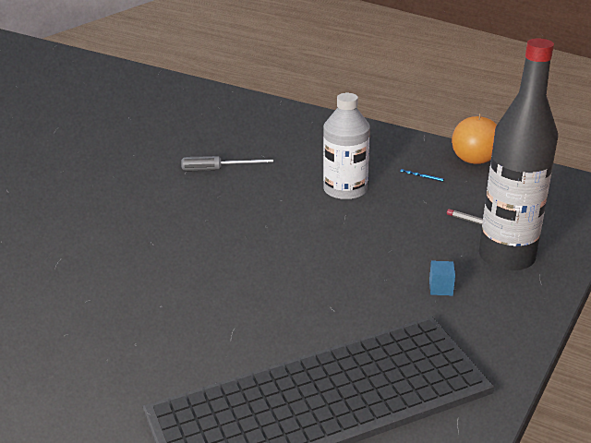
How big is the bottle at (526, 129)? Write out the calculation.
Actual span ≈ 30.4 cm
Opposite edges: (504, 268), (542, 39)
Span in the image = √((542 - 504)² + (268 - 39)²) = 232 px
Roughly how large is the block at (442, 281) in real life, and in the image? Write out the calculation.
Actual span ≈ 4.2 cm
Opposite edges: (442, 261), (442, 294)
Span in the image = 294 - 261 = 33 px
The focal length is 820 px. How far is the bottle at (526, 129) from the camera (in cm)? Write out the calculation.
Distance = focal length · actual span / span in the image = 820 · 30.4 / 232 = 107.4 cm
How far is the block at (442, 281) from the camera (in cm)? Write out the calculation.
Distance = focal length · actual span / span in the image = 820 · 4.2 / 33 = 104.4 cm
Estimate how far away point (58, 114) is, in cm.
149.0
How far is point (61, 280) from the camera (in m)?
1.078
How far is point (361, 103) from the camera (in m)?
3.131
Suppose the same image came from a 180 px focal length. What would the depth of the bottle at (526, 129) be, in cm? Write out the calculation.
Distance = focal length · actual span / span in the image = 180 · 30.4 / 232 = 23.6 cm
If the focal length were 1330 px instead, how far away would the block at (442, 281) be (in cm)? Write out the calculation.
Distance = focal length · actual span / span in the image = 1330 · 4.2 / 33 = 169.3 cm
